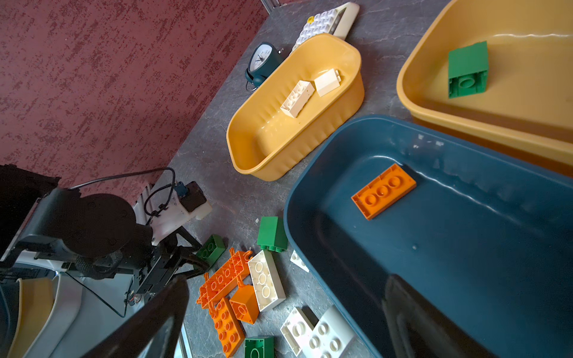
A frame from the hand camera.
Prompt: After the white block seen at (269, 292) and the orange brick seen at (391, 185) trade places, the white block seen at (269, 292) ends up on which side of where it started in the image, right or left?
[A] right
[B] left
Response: [A]

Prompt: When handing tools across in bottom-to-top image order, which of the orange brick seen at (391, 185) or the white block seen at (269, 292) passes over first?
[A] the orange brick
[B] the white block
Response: [B]

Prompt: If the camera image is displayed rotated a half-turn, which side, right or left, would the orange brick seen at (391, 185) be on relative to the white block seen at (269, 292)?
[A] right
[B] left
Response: [B]

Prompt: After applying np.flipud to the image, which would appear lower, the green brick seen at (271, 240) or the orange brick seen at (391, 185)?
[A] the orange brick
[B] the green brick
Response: [A]

